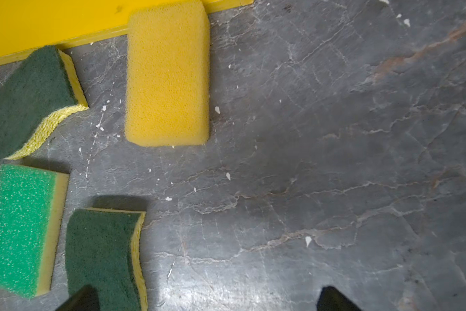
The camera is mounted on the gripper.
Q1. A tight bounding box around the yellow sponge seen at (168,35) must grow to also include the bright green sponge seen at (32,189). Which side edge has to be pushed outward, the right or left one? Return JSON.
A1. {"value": "left"}

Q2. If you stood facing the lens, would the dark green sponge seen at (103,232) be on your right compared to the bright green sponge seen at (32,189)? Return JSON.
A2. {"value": "no"}

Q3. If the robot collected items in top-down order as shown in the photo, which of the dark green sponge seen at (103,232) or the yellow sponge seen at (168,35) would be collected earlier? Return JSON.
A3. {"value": "the yellow sponge"}

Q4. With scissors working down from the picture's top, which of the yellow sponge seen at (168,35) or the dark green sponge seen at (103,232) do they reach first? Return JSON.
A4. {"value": "the yellow sponge"}

